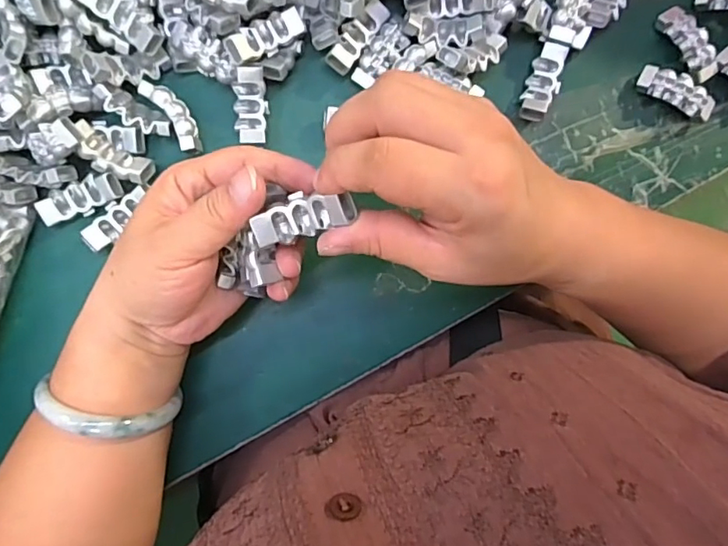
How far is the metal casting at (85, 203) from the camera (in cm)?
30.3
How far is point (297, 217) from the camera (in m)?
0.220
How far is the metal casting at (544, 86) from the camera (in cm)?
32.1
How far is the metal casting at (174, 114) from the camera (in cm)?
30.8
